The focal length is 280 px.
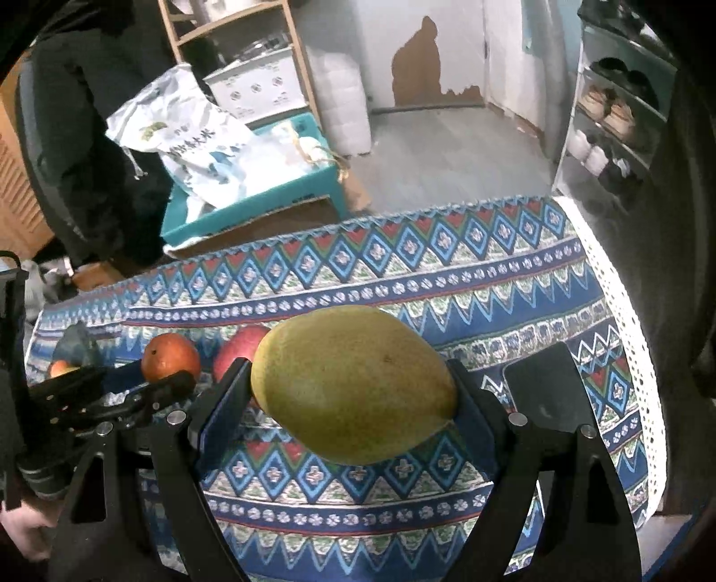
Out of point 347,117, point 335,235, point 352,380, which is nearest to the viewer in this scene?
point 352,380

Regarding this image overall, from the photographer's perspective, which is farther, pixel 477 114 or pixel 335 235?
pixel 477 114

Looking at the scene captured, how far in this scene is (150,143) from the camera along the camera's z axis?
0.363m

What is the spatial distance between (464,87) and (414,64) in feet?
1.113

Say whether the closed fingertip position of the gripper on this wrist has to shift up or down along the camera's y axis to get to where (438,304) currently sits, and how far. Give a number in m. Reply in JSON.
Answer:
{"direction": "up", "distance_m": 0.022}

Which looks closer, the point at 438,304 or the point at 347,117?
the point at 438,304

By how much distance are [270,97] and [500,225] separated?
588mm

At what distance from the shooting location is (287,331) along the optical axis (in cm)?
10.0

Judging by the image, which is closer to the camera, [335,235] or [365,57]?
[335,235]

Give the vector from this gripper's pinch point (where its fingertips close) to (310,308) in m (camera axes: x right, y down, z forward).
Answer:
(-0.037, -0.018, 0.143)

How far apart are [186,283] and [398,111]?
1.482 m

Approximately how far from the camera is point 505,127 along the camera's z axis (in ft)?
3.547

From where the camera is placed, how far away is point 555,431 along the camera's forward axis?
0.061 m

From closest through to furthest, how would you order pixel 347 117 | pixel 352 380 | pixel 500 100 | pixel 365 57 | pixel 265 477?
pixel 352 380
pixel 265 477
pixel 347 117
pixel 365 57
pixel 500 100

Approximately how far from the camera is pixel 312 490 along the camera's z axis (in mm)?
182

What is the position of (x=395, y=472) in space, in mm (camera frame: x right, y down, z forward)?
(39, 145, 182)

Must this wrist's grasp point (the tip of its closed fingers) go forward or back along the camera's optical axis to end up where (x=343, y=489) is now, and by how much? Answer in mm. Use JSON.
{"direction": "forward", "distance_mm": 51}

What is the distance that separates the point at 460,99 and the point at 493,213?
149.5 centimetres

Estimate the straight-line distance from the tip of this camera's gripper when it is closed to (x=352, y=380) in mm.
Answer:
46

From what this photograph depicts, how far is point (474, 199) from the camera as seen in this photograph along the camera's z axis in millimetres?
827

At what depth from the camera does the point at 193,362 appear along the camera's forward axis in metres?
0.167

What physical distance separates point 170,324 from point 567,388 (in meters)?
0.418

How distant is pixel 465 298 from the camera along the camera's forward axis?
0.249 metres

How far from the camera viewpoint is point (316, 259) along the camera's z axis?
0.933ft

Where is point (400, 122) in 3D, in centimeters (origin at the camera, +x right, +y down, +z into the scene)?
(27.8, -84.8, 120.4)

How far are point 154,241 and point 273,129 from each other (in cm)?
58.4

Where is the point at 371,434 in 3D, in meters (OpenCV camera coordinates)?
(0.009, 0.048, 0.084)
